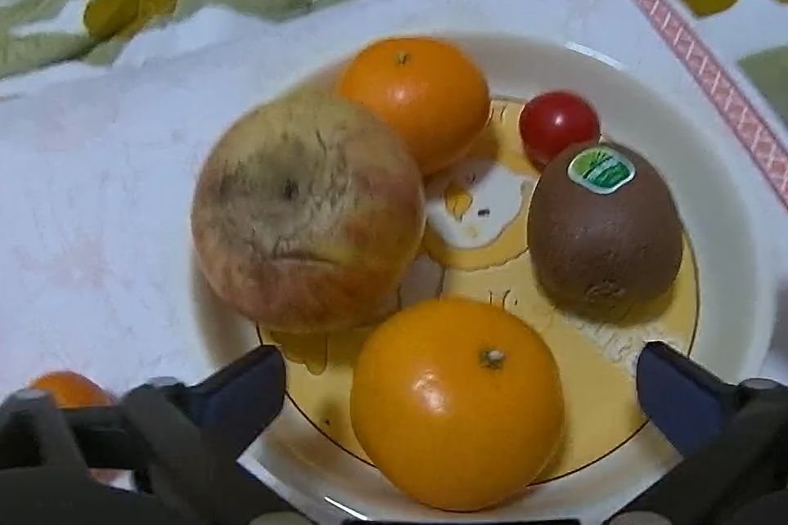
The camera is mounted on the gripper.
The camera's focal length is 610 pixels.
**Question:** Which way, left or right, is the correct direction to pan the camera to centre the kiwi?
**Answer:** right

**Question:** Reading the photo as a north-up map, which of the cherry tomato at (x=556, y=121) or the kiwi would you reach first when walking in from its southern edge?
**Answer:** the kiwi

